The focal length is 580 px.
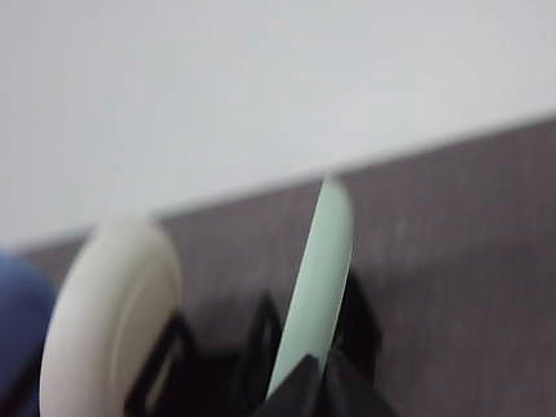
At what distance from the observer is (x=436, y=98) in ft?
2.38

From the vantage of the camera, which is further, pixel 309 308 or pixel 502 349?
pixel 502 349

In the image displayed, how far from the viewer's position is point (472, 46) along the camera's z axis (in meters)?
0.68

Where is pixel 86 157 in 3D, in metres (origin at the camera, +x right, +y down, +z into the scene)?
(-0.275, -0.073, 0.872)

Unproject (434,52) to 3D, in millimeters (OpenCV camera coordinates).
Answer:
(188, -188, 696)

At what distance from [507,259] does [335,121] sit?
0.33m

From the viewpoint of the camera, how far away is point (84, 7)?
755 mm

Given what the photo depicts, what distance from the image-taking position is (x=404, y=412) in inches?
16.37

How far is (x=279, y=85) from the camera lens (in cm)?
75.7

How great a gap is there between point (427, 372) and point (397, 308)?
85 mm

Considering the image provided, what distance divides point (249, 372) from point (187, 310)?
0.24 meters

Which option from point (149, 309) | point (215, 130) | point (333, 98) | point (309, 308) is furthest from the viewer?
point (215, 130)

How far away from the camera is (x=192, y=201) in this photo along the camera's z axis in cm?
87.4

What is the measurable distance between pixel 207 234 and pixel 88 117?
9.33 inches

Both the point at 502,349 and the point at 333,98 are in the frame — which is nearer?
the point at 502,349

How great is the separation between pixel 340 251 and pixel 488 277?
0.732ft

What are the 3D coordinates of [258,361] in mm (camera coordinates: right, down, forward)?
(-15, 117, 445)

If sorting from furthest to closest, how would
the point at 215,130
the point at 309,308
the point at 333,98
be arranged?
the point at 215,130 > the point at 333,98 > the point at 309,308

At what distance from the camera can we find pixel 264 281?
2.088ft

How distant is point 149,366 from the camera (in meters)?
0.46

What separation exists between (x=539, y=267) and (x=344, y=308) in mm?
198

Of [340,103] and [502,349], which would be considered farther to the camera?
[340,103]

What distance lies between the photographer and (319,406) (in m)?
0.11
